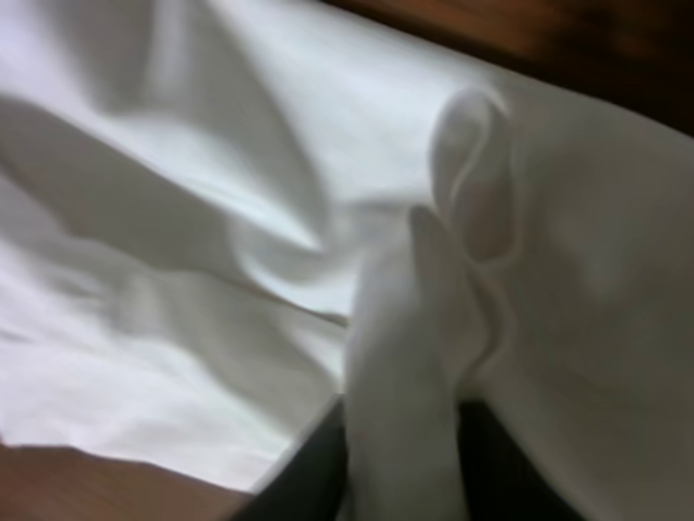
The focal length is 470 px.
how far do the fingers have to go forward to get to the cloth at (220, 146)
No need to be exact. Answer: 0.06 metres
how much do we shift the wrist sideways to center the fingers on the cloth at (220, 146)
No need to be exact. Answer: left by 0.05 metres
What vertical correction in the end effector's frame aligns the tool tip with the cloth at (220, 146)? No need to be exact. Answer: up by 0.05 metres
